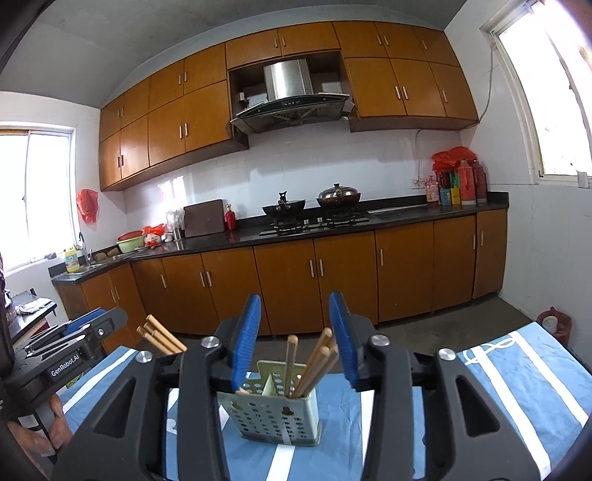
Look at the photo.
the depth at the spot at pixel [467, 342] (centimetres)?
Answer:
103.4 centimetres
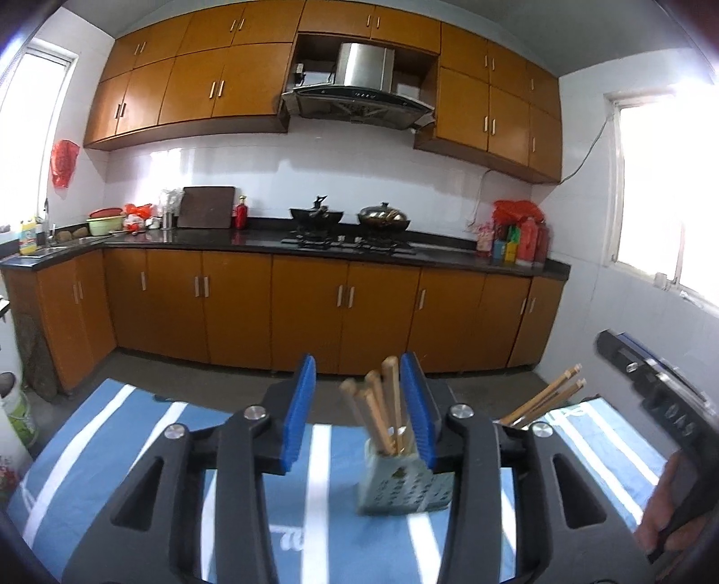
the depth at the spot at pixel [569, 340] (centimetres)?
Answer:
149.9 centimetres
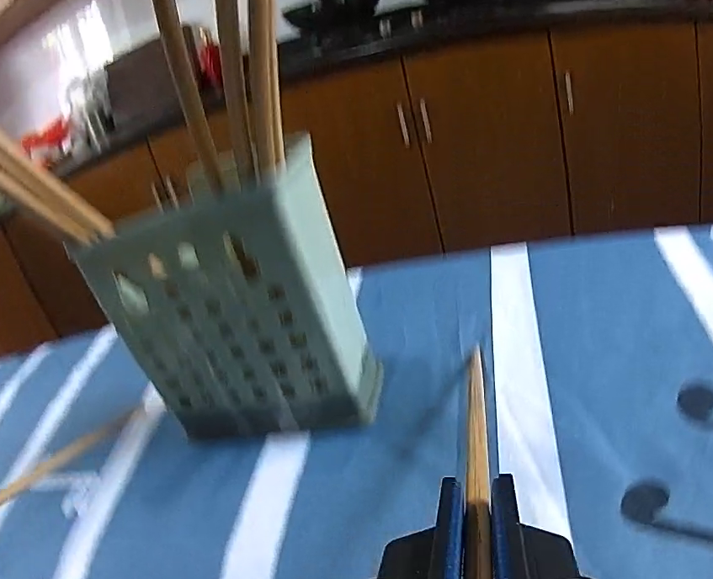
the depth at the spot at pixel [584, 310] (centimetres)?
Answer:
30.4 centimetres
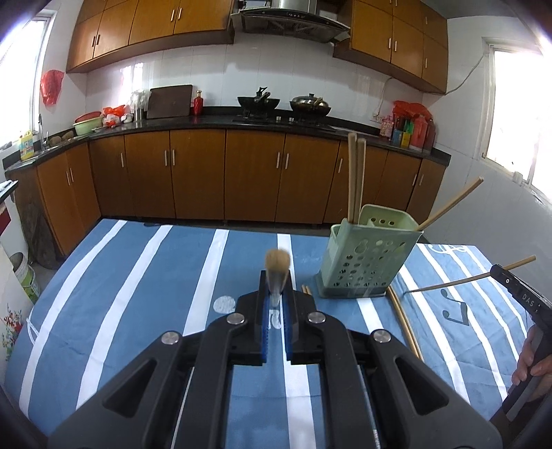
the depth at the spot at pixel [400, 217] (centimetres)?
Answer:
30.3 centimetres
